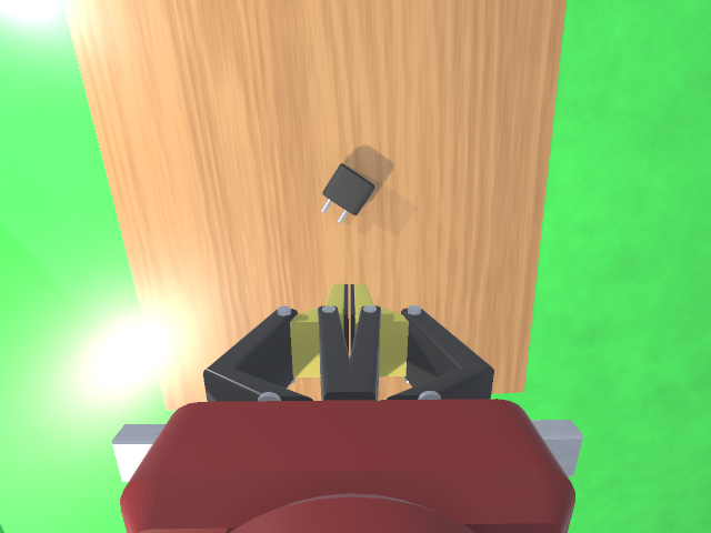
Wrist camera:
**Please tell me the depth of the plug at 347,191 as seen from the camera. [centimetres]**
~35.0 cm

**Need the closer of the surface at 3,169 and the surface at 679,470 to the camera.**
the surface at 3,169

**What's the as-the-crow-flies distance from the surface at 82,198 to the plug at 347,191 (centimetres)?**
~26.7 cm

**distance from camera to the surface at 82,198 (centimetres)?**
~37.4 cm

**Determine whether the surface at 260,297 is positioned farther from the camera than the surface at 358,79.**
yes

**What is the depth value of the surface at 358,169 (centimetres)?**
~36.8 cm

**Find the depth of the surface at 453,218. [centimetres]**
~38.4 cm

